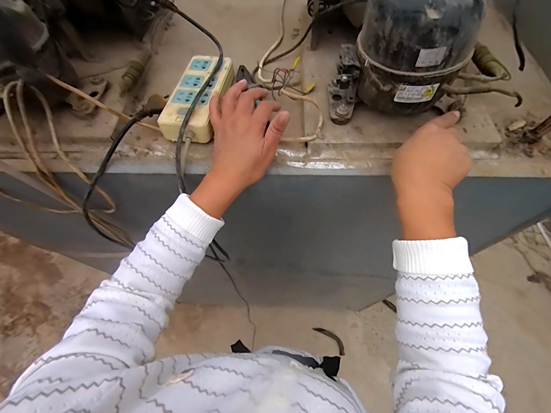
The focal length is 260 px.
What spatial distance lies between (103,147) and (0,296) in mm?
2273

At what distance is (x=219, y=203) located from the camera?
0.35 m

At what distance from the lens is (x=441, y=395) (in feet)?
0.78

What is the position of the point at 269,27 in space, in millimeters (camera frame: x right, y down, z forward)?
(-14, -396, 577)

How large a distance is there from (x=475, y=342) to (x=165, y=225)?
14.80 inches

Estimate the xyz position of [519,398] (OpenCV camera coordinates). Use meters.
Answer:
(1.397, 1.101, 1.490)

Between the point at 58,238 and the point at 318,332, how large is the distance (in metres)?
1.42

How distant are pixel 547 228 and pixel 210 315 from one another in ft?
7.99

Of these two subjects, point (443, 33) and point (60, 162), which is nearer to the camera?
point (443, 33)

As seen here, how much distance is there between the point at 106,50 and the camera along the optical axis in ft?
1.66

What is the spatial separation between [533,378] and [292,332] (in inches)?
56.12

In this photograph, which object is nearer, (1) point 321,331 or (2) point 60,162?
(2) point 60,162

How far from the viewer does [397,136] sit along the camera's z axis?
1.275 ft

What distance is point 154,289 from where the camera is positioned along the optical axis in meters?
0.33

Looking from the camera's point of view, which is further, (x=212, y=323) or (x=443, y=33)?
(x=212, y=323)

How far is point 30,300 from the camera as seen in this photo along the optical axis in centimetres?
187.3

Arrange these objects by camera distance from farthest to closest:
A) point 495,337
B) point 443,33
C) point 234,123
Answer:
point 495,337, point 234,123, point 443,33

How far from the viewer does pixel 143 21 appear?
1.718 ft

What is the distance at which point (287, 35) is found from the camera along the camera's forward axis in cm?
55.6

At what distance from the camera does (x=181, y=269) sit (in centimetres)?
34.8

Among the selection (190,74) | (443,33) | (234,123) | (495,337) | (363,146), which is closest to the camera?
(443,33)

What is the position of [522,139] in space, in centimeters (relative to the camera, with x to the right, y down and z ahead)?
(36.8, -10.0, 38.9)

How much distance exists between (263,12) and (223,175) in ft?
1.58
